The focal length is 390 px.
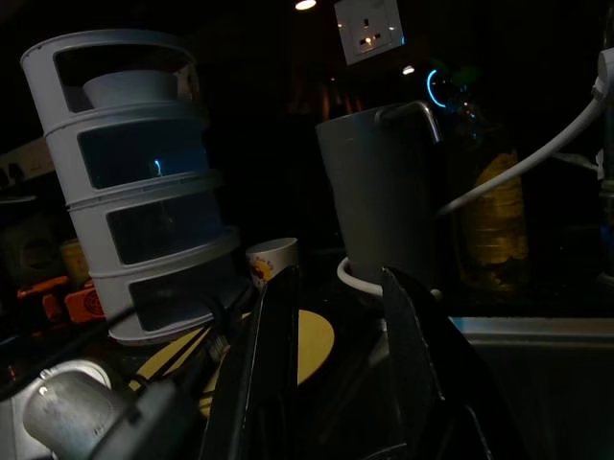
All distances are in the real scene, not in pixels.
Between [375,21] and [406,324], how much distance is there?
50.5cm

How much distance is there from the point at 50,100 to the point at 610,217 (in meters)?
0.657

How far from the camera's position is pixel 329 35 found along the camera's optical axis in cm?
54.2

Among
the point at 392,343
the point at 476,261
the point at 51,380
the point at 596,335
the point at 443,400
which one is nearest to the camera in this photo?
the point at 443,400

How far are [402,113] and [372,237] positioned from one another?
146 mm

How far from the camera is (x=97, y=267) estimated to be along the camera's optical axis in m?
0.532

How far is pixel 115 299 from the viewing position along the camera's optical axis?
1.735 feet

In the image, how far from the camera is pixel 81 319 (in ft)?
2.307

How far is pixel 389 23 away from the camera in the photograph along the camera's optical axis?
49.4 centimetres

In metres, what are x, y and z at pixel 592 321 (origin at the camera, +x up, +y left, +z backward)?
(-0.100, -0.280, -0.377)

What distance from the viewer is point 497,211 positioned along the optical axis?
17.48 inches

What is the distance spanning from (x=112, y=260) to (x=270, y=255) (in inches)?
8.43

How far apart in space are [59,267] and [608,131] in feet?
3.059

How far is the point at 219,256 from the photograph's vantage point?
554mm

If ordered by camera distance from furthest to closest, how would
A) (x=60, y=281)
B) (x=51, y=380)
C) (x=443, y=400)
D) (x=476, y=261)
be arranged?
(x=60, y=281) > (x=476, y=261) > (x=51, y=380) > (x=443, y=400)

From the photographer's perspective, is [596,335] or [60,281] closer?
[596,335]

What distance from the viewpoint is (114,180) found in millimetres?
522

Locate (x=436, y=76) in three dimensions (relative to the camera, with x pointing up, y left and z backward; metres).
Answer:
(0.171, -0.154, -0.460)

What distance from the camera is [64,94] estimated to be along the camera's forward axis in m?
0.488

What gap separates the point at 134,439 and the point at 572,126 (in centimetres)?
37.9

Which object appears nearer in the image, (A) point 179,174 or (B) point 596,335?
(B) point 596,335

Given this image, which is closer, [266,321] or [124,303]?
[266,321]

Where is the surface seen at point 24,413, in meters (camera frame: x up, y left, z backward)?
(-0.103, 0.150, -0.205)
